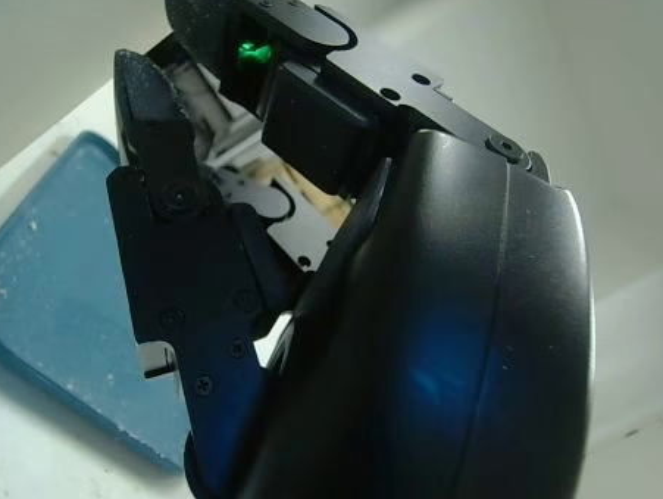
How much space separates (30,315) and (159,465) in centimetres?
10.4

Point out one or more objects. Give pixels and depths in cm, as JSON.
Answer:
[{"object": "tray", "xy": [58, 283], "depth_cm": 22.5}]

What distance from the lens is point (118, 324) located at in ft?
0.832

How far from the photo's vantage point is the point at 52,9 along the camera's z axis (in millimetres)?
124

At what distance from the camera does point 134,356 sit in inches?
9.95

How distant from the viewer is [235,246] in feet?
0.268

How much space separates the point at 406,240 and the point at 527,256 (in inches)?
0.71

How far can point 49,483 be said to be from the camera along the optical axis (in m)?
0.169

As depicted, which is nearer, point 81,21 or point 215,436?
point 215,436

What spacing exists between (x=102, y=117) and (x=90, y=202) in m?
0.142

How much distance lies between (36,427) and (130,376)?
6.7 cm

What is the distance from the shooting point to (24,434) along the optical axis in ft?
0.554

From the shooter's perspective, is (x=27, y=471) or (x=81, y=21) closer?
(x=81, y=21)

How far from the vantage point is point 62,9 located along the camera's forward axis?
4.94 inches

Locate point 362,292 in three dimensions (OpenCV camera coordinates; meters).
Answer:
(0.004, 0.006, 0.060)

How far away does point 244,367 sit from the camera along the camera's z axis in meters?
0.072

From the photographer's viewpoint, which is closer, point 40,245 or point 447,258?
point 447,258

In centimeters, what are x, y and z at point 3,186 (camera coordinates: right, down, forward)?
(-18.5, -3.5, 22.7)
